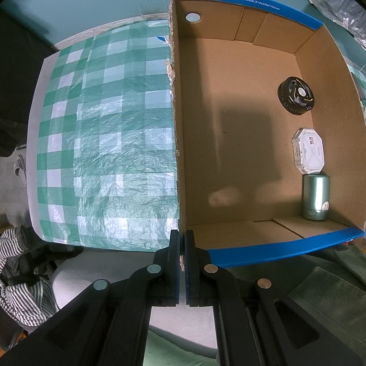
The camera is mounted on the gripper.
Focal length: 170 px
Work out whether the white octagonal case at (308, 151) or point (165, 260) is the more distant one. white octagonal case at (308, 151)
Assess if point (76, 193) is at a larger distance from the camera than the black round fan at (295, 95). Yep.
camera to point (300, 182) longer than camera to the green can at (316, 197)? Yep.
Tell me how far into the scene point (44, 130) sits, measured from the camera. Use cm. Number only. 22.0
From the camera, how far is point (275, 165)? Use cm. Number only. 21.7
